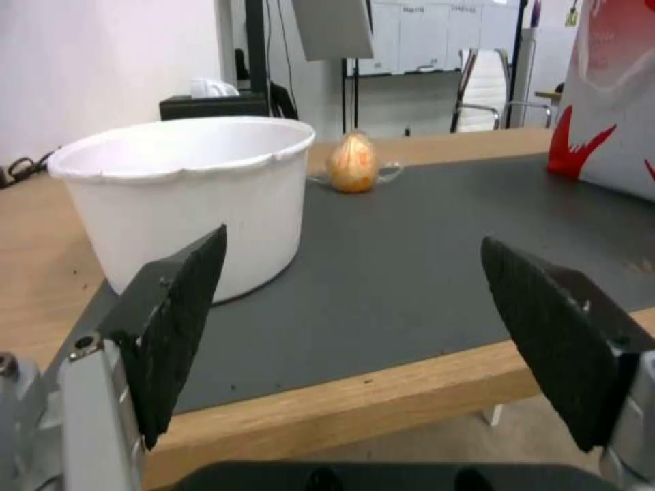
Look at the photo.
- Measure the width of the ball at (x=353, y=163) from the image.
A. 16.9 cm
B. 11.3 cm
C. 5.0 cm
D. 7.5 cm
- D
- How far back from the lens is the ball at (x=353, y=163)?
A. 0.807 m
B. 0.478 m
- B
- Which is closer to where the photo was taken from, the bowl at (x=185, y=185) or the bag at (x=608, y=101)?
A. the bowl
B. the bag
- A
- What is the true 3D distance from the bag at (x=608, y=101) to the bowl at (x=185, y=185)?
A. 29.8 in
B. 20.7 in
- B
